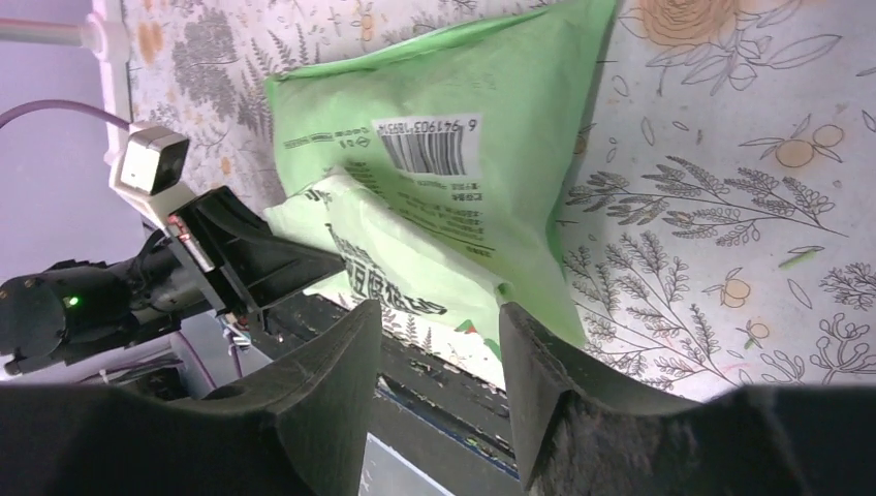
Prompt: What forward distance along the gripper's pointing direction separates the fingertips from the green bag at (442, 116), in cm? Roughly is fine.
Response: Looking down the gripper's axis, the fingertips are behind the green bag at (442, 116) by 10 cm.

